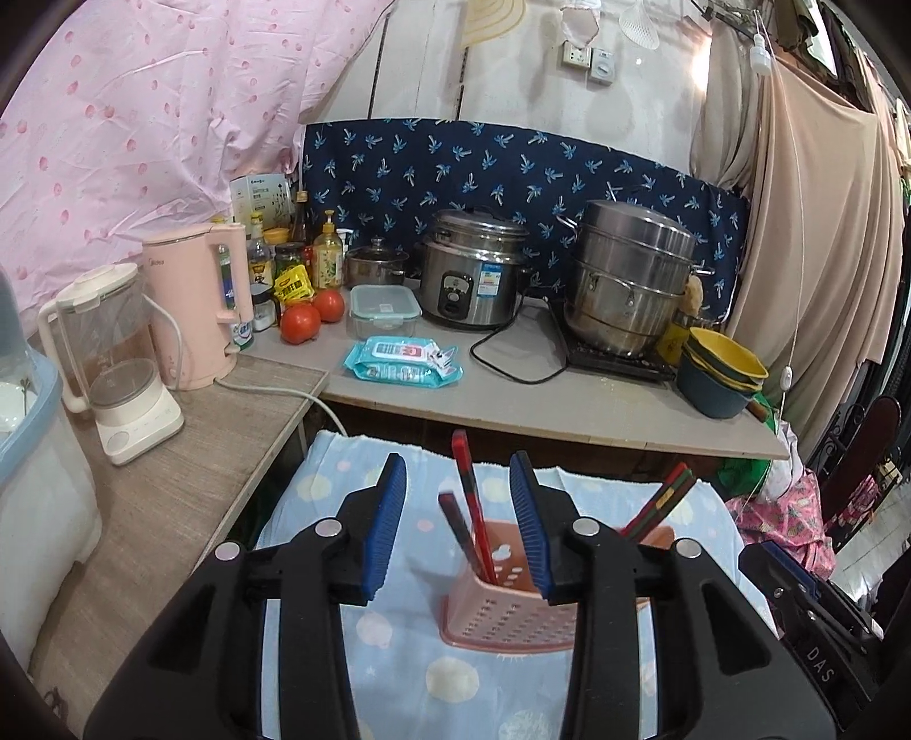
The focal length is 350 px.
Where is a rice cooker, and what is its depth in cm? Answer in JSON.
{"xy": [476, 273], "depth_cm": 73.4}
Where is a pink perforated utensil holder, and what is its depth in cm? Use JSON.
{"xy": [507, 617], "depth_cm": 21.6}
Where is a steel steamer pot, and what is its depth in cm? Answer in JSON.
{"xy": [631, 273], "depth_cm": 62.3}
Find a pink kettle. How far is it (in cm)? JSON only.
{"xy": [185, 283], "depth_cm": 37.3}
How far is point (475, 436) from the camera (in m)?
0.60
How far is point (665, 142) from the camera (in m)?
0.83
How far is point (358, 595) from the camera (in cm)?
6.3
